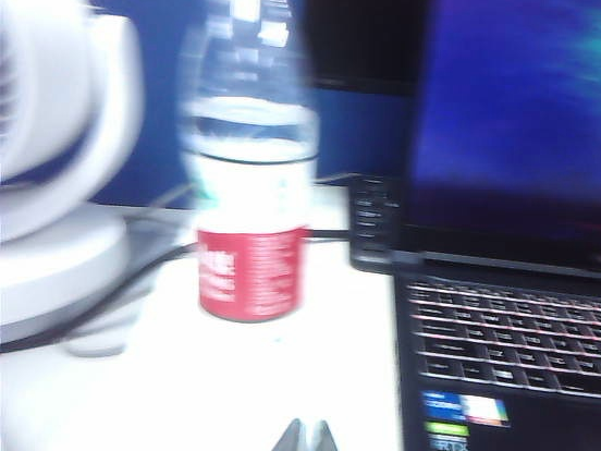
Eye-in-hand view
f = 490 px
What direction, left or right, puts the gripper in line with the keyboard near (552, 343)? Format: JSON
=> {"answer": "right"}
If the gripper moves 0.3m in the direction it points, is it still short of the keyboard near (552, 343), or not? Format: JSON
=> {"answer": false}
